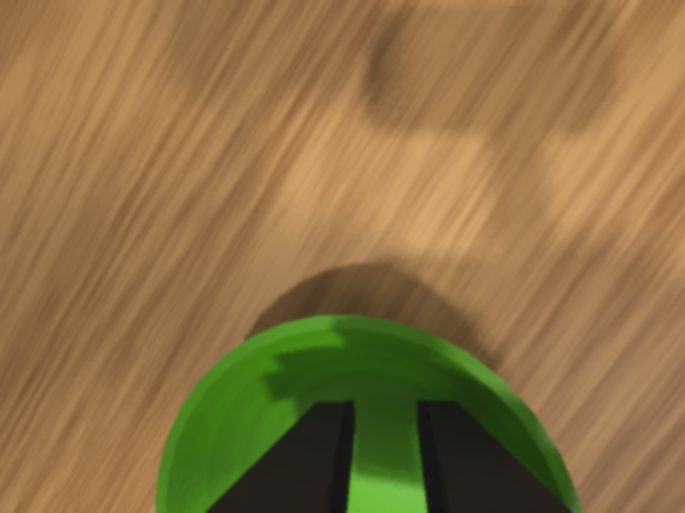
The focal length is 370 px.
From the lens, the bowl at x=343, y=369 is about 11 centimetres away.
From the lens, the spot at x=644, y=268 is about 9 centimetres away.
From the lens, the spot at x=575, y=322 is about 9 centimetres away.
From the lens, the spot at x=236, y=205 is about 12 centimetres away.
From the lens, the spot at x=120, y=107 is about 14 centimetres away.
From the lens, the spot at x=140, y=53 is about 13 centimetres away.
